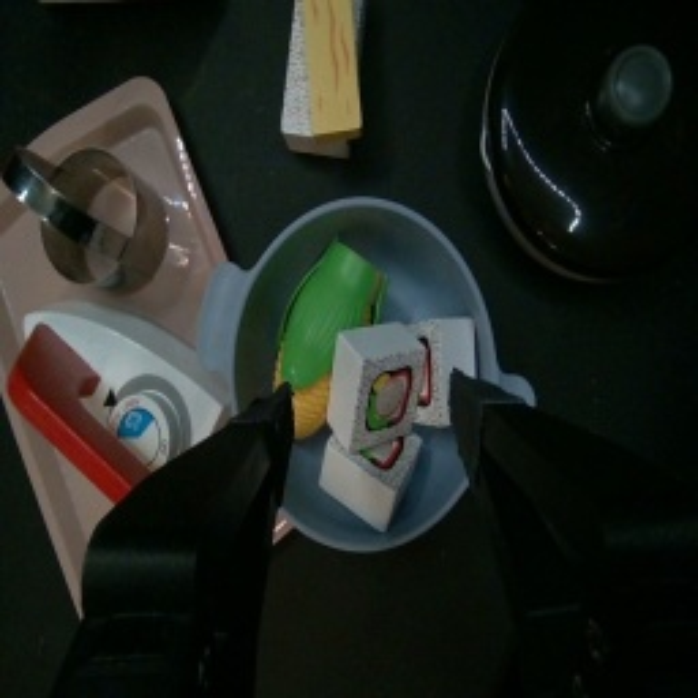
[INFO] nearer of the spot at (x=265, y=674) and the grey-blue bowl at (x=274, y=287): the grey-blue bowl at (x=274, y=287)
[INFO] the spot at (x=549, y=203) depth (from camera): 9.2 inches
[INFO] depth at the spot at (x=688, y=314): 10.4 inches
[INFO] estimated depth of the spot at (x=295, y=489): 10.0 inches
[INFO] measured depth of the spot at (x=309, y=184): 11.4 inches
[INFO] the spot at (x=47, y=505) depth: 11.7 inches
